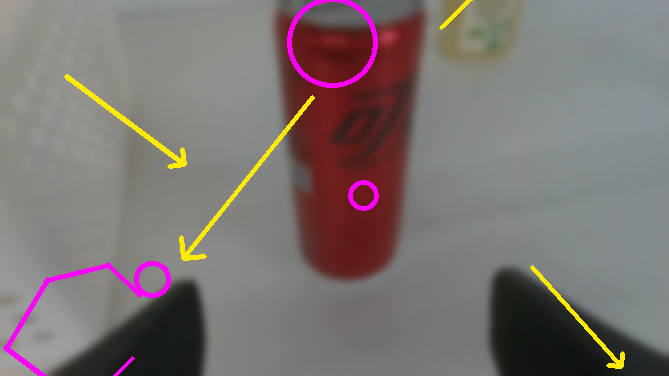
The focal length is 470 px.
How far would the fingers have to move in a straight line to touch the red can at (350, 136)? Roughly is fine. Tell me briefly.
About 0.08 m from the red can at (350, 136).
